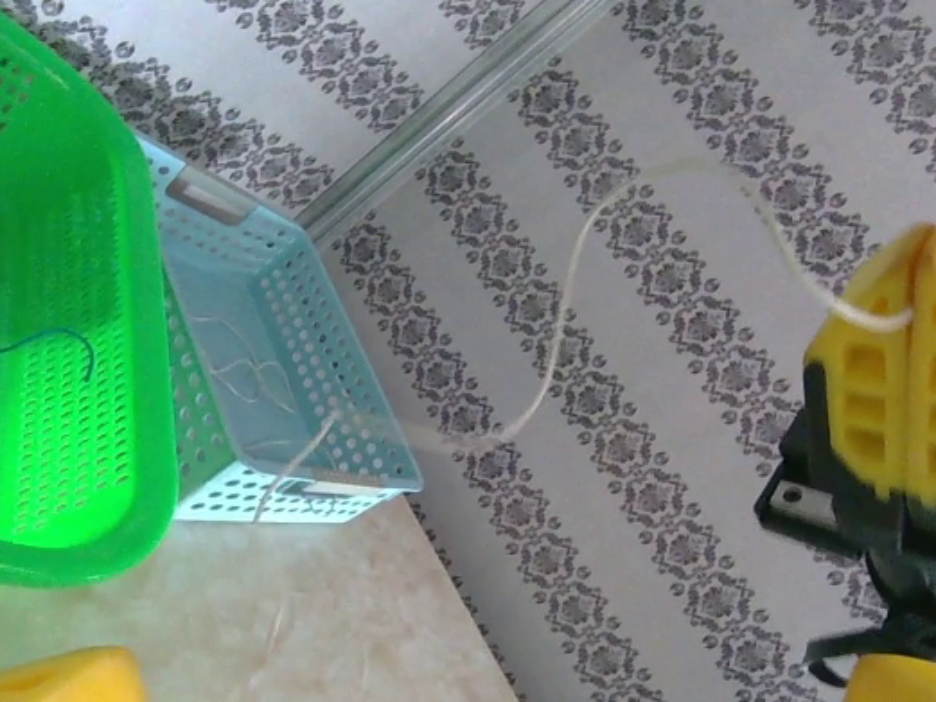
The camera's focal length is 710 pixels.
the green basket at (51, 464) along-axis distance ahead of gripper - 23.5 centimeters.
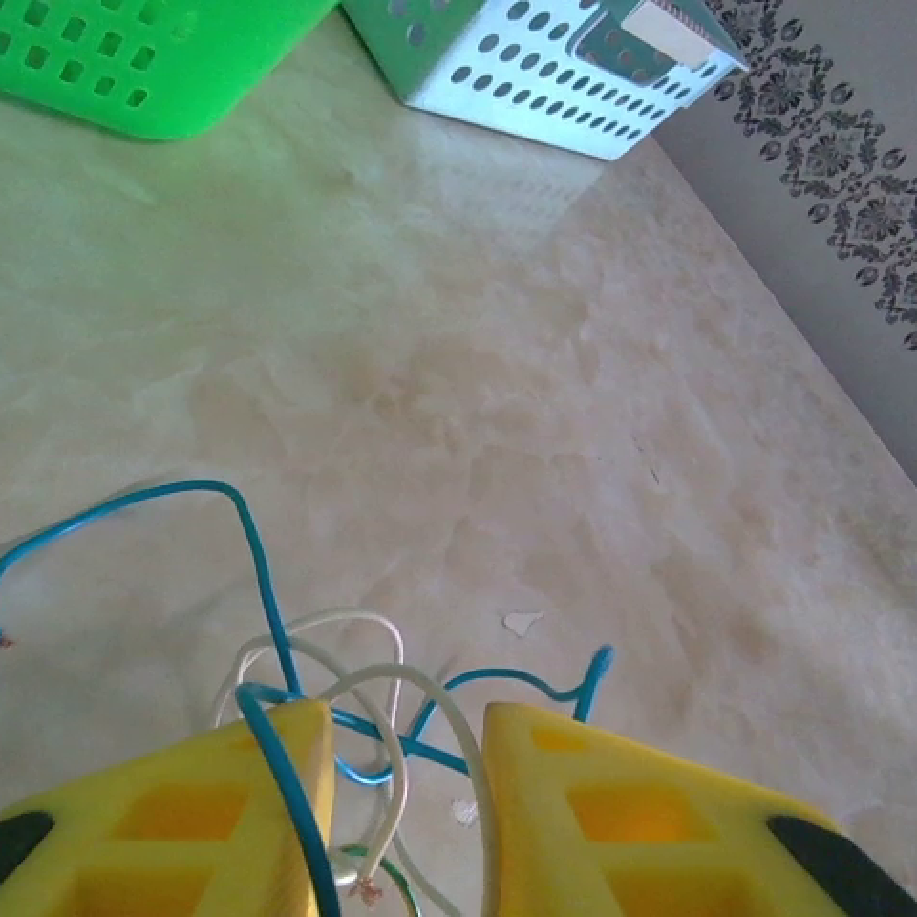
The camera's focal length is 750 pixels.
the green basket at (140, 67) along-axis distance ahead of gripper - 11.7 centimeters.
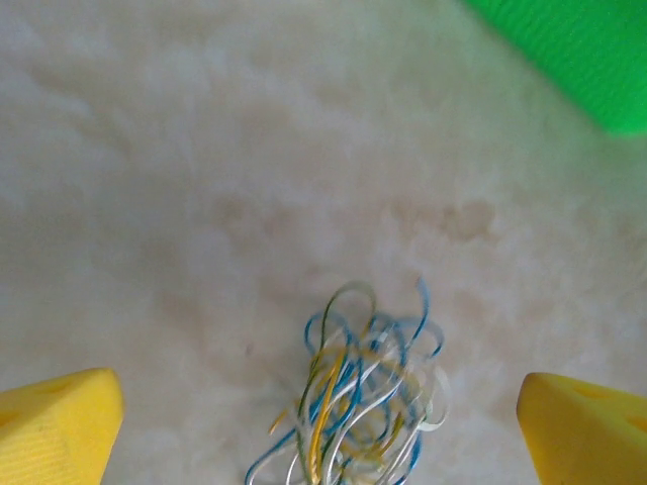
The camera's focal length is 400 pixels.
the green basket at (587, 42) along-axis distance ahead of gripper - 20.5 centimeters.
